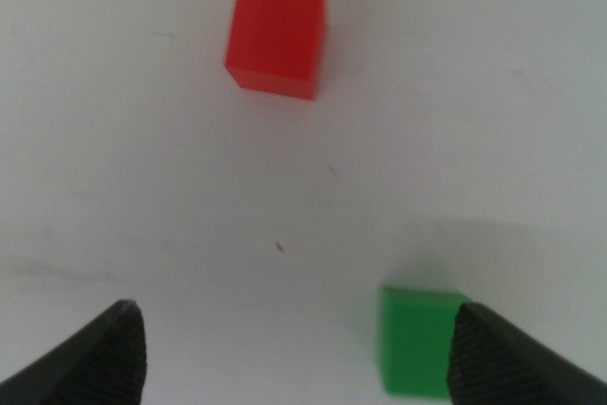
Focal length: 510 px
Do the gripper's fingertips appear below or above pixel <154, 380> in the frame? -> Above.
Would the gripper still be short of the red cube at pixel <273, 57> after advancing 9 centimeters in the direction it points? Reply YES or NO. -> YES.
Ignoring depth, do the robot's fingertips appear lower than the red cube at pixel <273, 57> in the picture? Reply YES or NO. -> YES.
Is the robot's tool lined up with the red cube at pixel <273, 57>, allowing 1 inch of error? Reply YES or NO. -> NO.
